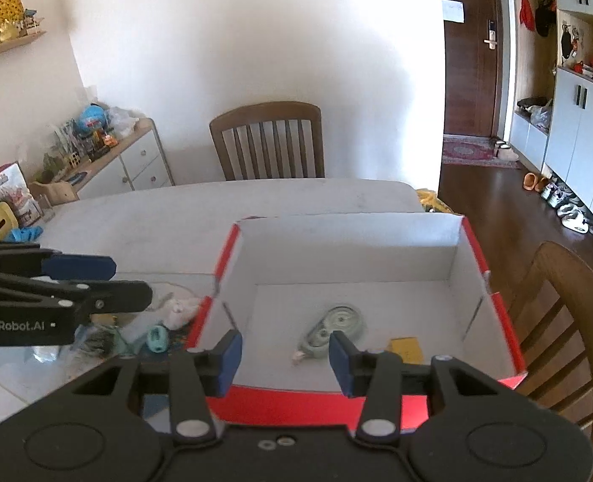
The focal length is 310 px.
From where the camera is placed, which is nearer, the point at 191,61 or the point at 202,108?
the point at 191,61

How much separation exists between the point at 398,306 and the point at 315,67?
1.059m

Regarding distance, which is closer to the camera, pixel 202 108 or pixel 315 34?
pixel 315 34

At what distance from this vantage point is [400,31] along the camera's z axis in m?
0.962

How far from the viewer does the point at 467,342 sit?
30.4 cm

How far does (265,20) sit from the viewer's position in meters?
0.992

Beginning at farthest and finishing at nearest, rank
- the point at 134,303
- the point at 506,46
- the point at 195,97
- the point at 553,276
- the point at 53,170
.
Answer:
the point at 506,46, the point at 195,97, the point at 53,170, the point at 553,276, the point at 134,303

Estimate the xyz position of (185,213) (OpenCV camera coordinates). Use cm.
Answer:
(-23.3, -5.9, 63.3)

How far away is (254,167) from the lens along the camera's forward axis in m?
1.333

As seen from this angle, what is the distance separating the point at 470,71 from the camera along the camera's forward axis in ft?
7.314

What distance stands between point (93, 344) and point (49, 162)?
1.011m

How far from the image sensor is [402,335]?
34.5 centimetres

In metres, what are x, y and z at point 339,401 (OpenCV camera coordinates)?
(0.032, 0.114, 0.204)

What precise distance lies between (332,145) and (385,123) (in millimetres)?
249

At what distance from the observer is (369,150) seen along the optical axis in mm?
1306

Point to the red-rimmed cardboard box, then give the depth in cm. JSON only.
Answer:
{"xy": [474, 247], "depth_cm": 29.8}

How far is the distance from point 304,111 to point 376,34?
1.405ft

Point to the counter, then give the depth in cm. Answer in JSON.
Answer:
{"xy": [218, 212], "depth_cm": 61.6}

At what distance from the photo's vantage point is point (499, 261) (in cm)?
143.1
